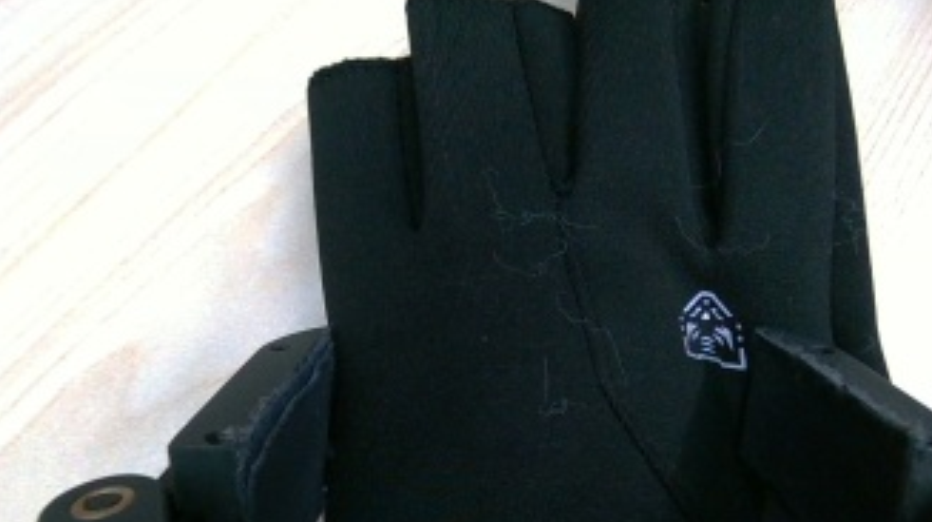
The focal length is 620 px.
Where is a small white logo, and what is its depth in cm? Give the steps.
Position in the image: (711, 329)
Opposite edges: (713, 295), (713, 360)
Size in the image = 360 - 295 = 65 px
True size: about 1.0 cm
Distance from the camera = focal length * true size / size in the image = 620 * 1.0 / 65 = 9.5 cm
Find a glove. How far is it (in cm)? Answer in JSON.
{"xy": [591, 181], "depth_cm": 10.1}
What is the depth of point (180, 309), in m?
0.122
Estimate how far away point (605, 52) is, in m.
0.108
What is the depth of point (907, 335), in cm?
12.4
